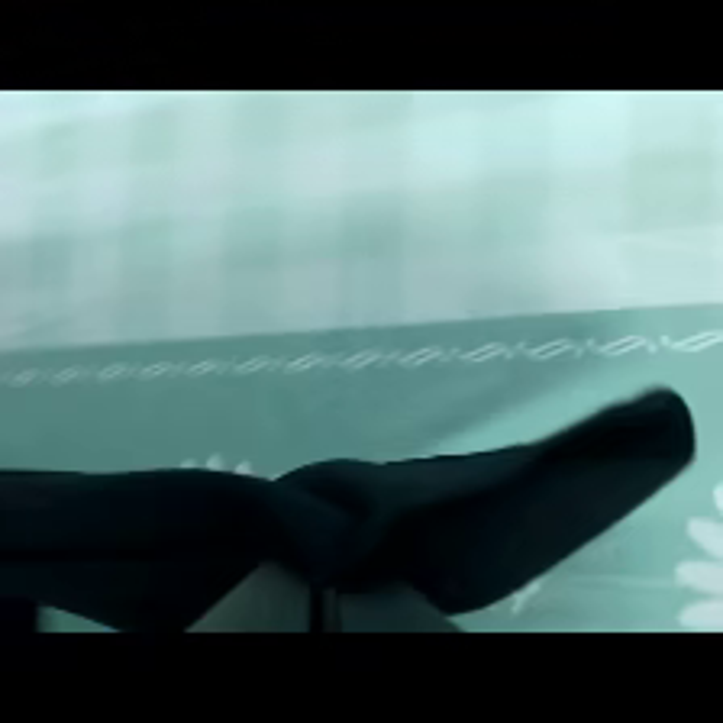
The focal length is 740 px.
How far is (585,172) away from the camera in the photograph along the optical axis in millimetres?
411

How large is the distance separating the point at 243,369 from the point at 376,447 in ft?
0.33

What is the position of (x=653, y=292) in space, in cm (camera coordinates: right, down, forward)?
(18.0, -5.8, 39.3)

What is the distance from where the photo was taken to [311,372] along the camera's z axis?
1.492 ft

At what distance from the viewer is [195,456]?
18.72 inches

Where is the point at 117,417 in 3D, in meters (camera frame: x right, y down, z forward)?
(-0.133, 0.011, 0.501)

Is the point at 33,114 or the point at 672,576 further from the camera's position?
the point at 33,114

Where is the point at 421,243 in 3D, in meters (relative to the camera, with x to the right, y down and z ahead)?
(0.064, -0.094, 0.440)

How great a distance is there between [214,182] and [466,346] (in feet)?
0.67

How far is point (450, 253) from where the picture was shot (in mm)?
433

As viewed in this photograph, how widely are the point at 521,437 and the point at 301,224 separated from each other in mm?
190

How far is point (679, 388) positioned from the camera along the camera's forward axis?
0.38 m

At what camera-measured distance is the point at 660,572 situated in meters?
0.37

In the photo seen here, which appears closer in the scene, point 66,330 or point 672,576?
point 672,576

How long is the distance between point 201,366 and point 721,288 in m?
0.30

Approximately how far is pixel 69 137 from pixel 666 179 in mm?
398

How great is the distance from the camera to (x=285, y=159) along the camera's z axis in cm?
47.7

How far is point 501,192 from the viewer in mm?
426

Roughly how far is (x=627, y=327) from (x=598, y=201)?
0.07 metres

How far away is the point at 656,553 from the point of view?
0.38 meters
